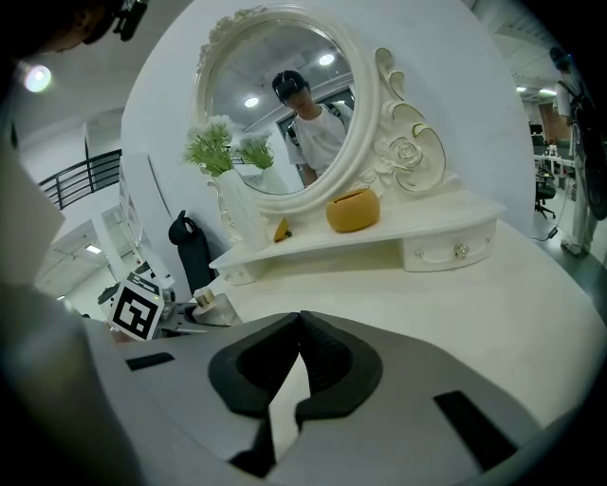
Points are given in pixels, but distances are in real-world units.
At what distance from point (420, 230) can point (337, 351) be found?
18.9cm

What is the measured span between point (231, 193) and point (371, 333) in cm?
35.4

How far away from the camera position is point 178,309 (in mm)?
183

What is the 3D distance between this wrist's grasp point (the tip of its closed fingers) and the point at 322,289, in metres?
0.181

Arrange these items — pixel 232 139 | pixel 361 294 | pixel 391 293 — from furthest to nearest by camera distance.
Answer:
pixel 232 139 → pixel 361 294 → pixel 391 293

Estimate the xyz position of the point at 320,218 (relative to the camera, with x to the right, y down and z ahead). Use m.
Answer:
(0.041, -0.053, 0.347)

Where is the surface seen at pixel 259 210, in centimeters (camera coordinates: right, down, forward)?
(-12.2, -8.4, 38.2)

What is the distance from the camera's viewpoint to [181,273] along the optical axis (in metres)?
0.926

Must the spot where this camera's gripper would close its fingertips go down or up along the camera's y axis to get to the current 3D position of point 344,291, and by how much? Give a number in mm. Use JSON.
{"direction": "down", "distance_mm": 40}

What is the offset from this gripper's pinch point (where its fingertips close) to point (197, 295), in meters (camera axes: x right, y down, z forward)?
(-0.165, 0.037, 0.087)

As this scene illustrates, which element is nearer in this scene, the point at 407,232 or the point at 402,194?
the point at 407,232

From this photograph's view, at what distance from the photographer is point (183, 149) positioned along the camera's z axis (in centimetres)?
24.1

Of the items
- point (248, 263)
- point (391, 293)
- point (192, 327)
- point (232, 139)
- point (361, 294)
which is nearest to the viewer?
point (192, 327)

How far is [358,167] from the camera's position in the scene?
264mm

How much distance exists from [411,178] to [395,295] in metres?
0.223

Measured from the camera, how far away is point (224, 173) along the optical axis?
0.293m

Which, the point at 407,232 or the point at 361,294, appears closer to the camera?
the point at 407,232

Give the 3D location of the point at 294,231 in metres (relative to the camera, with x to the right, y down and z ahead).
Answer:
(-0.023, -0.024, 0.370)

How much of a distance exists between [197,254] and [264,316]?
0.663m

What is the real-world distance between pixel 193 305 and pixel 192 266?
2.402 feet

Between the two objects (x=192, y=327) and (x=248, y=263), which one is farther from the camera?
(x=248, y=263)

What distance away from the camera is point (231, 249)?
1.710 feet

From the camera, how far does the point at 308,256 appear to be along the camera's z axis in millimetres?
408

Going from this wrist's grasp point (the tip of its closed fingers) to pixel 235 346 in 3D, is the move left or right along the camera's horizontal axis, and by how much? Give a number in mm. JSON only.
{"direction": "left", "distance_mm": 27}

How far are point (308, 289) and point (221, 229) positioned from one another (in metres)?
0.599

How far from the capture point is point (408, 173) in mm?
228

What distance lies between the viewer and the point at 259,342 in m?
0.065
